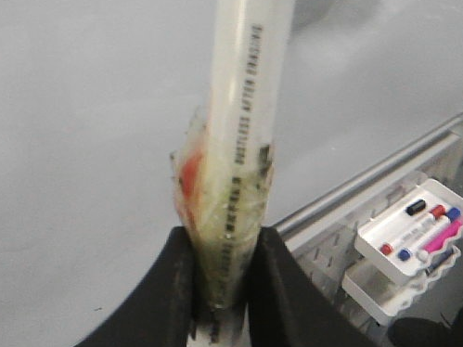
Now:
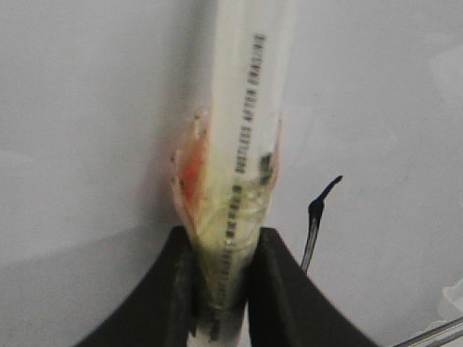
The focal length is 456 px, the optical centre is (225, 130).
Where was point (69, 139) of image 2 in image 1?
[80, 121]
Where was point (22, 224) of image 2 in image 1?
[63, 164]
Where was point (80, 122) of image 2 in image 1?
[84, 113]
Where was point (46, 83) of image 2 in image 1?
[70, 98]
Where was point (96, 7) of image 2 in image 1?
[87, 65]
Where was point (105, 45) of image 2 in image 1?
[91, 79]
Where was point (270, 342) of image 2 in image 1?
on the gripper
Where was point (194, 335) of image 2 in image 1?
moved
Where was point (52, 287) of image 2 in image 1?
[76, 197]
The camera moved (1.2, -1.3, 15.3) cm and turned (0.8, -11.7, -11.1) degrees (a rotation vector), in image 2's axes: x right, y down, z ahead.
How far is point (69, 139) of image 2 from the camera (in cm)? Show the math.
Match in image 1: (80, 121)
Lens distortion: small
With the camera's turn undone = (80, 121) rotated by (-0.8, 11.7, 11.1) degrees = (181, 110)
Parallax in x = 181 - 69 = 112 px
Pixels from centre = 181 - 225 = -44 px
Depth = (focal length · move right - pixels from centre · move ahead) / parallax = (456 · 1.2 - (-44) · 15.3) / 112 = (547.2 - (-673.2)) / 112 = 1220.4 / 112 = 10.9 cm
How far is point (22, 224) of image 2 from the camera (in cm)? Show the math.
Match in image 1: (63, 164)
Lens distortion: small
With the camera's turn undone = (63, 164) rotated by (-0.8, 11.7, 11.1) degrees = (158, 147)
Parallax in x = 158 - 22 = 136 px
Pixels from centre = 158 - 225 = -67 px
Depth = (focal length · move right - pixels from centre · move ahead) / parallax = (456 · 1.2 - (-67) · 15.3) / 136 = (547.2 - (-1025.1)) / 136 = 1572.3 / 136 = 11.6 cm
